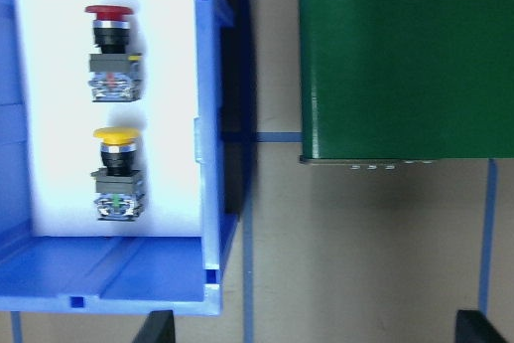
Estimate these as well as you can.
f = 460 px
From the camera's view, which side of the yellow button near (114, 136), left or right, is farther from the gripper?
[A] left
[B] right
A
If you spun the picture half a turn, which of the yellow button near (114, 136) or the red cap near (105, 12) would sit lower in the frame?
[A] the yellow button
[B] the red cap
B
